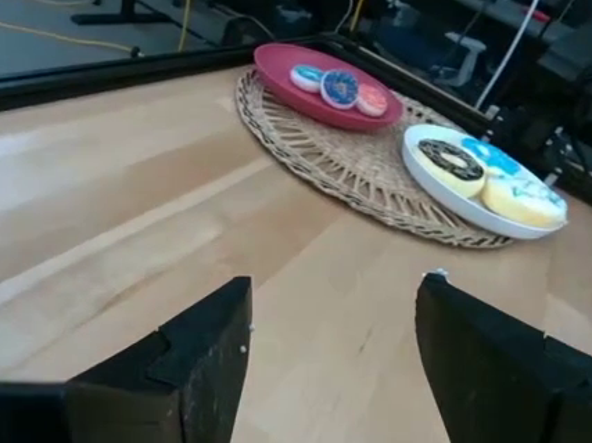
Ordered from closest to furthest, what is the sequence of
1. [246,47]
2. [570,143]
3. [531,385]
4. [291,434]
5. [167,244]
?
[531,385] → [291,434] → [167,244] → [246,47] → [570,143]

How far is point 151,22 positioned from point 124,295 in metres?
2.96

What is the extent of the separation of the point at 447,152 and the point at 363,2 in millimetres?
1705

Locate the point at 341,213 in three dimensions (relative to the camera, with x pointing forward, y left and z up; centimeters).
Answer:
(39.7, -4.0, 0.7)

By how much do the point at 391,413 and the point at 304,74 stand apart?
427mm

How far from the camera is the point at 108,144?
1.137 ft

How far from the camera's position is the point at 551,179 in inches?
25.43

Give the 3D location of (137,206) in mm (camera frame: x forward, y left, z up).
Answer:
(305, 109, 10)

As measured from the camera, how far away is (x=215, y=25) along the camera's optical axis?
3.19m

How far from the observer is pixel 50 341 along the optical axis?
21.0cm

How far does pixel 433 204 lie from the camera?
0.47 metres

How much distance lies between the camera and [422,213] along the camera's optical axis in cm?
44.7

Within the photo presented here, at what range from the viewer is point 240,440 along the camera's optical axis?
0.691 ft

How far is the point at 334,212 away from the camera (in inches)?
15.52

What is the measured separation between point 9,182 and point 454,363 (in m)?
0.29

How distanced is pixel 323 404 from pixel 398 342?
0.08m

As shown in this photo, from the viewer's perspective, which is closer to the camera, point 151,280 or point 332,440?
point 332,440

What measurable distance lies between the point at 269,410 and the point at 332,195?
0.743 feet

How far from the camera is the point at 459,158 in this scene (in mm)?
496

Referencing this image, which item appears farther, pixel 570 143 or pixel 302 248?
pixel 570 143

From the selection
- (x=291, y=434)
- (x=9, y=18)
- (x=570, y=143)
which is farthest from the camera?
(x=9, y=18)

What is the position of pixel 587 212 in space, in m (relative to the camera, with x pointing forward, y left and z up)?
(0.636, -0.406, 0.013)

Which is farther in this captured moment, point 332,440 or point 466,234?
point 466,234
